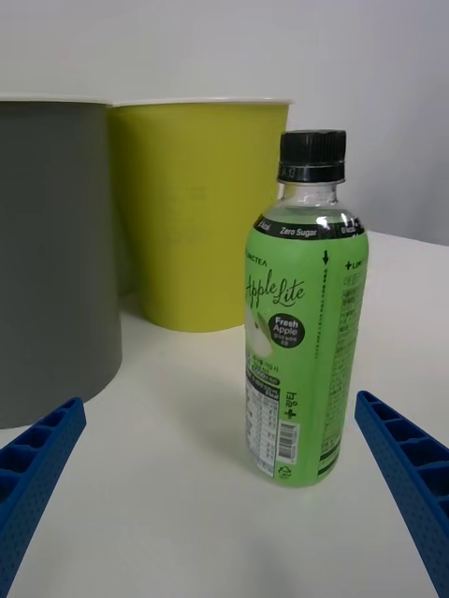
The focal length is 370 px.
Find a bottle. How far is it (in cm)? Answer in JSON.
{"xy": [307, 348], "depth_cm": 18.6}
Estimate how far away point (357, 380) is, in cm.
33.2
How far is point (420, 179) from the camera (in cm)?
97.3
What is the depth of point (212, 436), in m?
0.27
